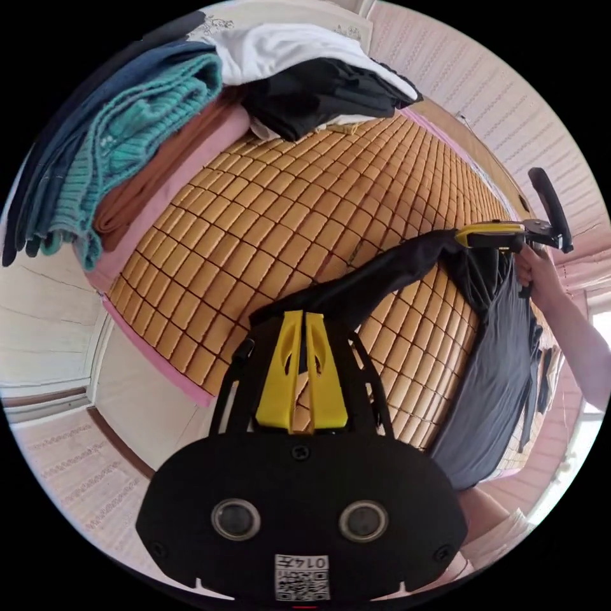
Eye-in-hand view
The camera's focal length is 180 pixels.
Prompt: how far away is the spot at pixel (263, 224) from the camera in this shot
Response: 213 mm

Prompt: Depth comparison between the spot at pixel (363, 198) and the spot at pixel (261, 303): which is farther?
Response: the spot at pixel (363, 198)

Prompt: From the camera's point of view, is the spot at pixel (326, 249) more than 100 mm away?
Response: yes

